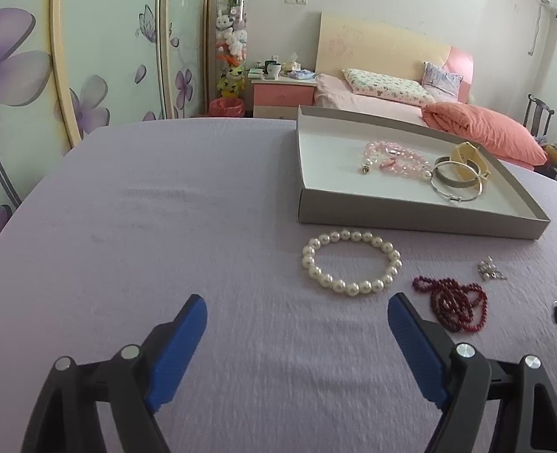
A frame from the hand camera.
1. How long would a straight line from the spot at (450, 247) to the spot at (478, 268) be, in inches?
1.4in
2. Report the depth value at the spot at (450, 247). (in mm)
208mm
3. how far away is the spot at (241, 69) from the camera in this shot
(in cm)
173.6cm
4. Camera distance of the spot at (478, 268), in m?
0.190m
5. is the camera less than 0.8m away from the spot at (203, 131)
yes
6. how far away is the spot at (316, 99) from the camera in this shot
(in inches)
66.2in
